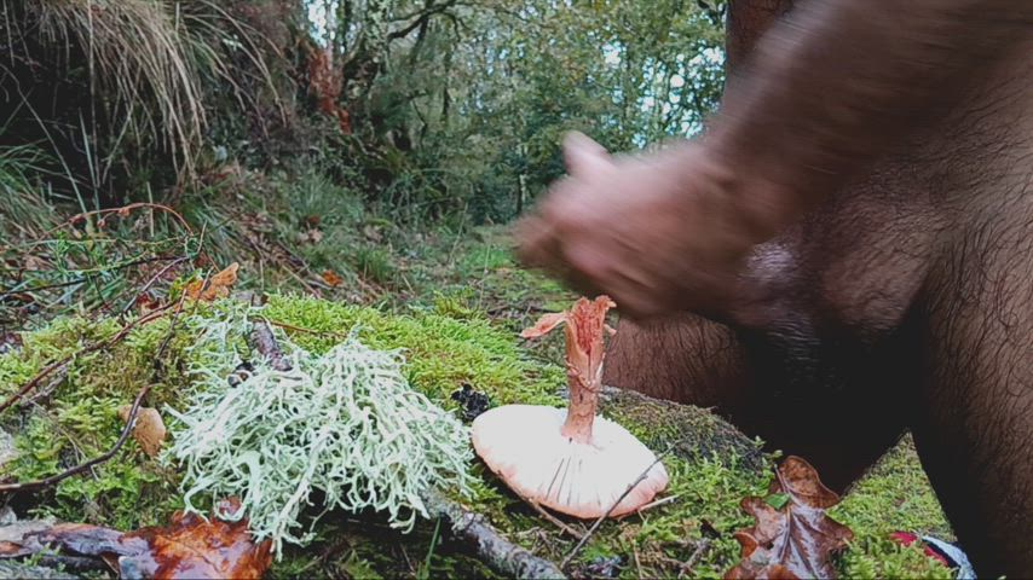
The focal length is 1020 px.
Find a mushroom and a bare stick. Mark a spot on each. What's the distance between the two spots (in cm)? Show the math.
Mushroom: at (572, 434), depth ≈ 40.2 cm
Bare stick: at (607, 515), depth ≈ 37.5 cm
Offset in the image plane ≈ 2.8 cm
Depth offset = 40.2 - 37.5 = 2.7 cm
Straight-line distance = √(offset in the image plane² + depth offset²) = √(2.8² + 2.7²) = 3.9 cm
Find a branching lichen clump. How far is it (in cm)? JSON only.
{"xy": [315, 436], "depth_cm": 36.1}
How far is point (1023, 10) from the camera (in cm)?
41.0
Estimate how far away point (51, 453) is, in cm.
39.8
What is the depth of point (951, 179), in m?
0.55
